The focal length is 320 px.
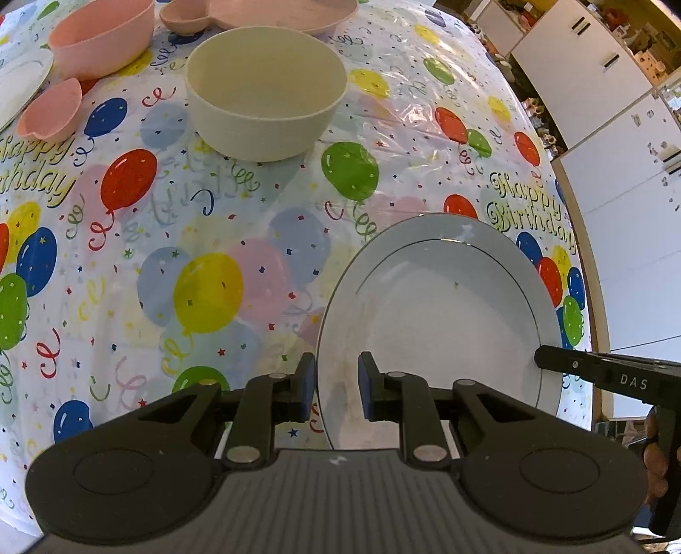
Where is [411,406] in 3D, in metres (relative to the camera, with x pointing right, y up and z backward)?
(0.020, -0.033, -0.081)

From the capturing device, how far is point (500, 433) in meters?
0.062

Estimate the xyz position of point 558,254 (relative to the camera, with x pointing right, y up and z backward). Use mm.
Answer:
(246, 33, -291)

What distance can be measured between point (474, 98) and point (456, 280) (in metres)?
0.270

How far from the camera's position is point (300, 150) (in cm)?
20.7

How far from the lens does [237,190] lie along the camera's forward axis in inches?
7.99

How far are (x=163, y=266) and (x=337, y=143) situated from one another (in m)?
0.159

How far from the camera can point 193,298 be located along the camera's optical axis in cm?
17.8

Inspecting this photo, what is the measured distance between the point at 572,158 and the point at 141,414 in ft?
7.383

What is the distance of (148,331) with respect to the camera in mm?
165

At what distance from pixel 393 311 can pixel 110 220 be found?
197 millimetres

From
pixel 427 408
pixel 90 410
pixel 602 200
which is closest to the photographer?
pixel 427 408

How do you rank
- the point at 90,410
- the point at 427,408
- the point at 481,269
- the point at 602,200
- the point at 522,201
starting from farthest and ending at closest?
1. the point at 602,200
2. the point at 522,201
3. the point at 481,269
4. the point at 90,410
5. the point at 427,408

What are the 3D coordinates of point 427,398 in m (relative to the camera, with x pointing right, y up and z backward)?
(0.026, -0.033, -0.085)

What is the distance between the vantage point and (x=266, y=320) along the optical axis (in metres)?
0.188

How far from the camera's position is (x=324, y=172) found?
0.741 ft

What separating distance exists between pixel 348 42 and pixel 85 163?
294 millimetres

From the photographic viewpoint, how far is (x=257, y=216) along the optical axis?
20.2 cm

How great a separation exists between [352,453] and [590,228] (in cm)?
207.2

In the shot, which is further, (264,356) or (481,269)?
(481,269)

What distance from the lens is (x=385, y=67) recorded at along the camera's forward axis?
11.30 inches
